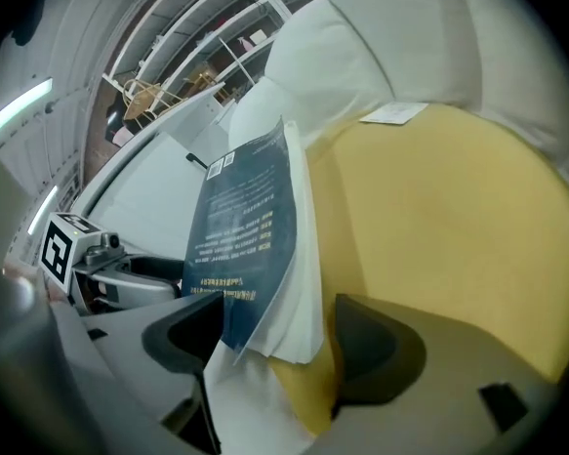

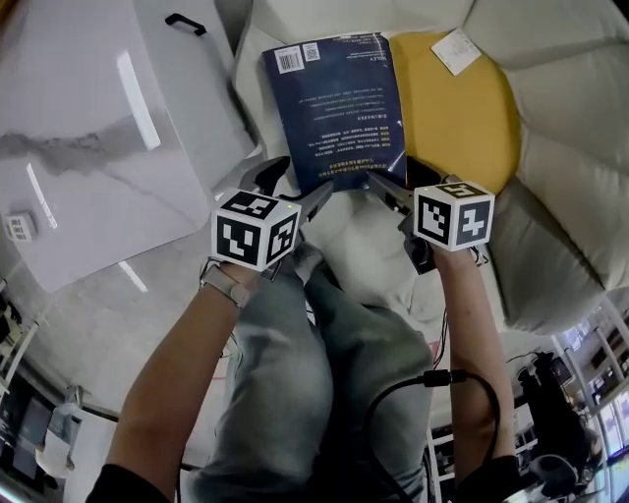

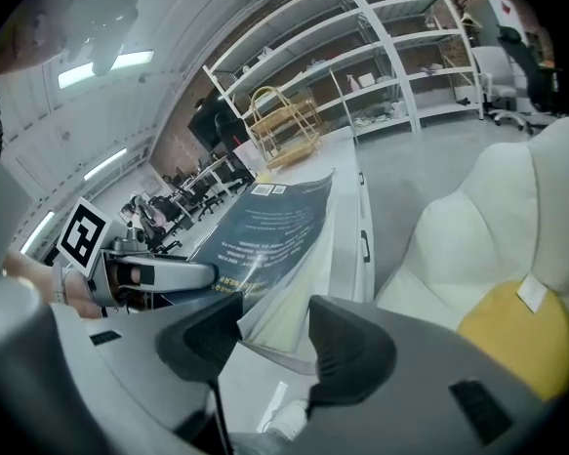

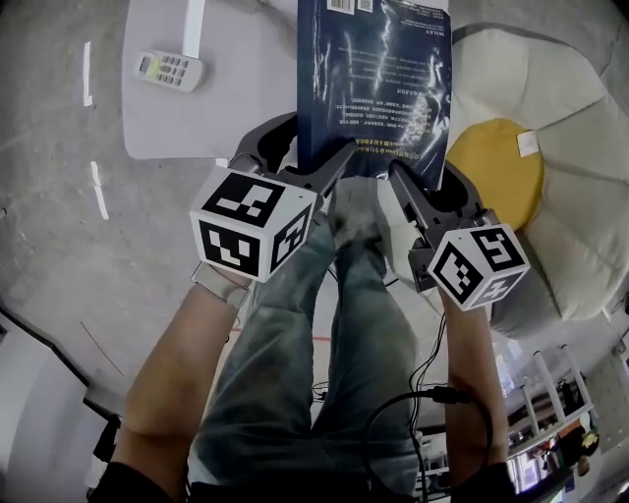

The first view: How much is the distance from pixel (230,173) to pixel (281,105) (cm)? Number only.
15
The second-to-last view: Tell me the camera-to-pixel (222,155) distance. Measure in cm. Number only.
321
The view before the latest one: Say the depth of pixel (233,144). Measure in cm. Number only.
181
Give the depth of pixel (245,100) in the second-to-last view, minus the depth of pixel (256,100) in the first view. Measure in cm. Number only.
182
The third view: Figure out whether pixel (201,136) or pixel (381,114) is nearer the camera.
pixel (381,114)
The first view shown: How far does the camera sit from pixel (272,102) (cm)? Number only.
21
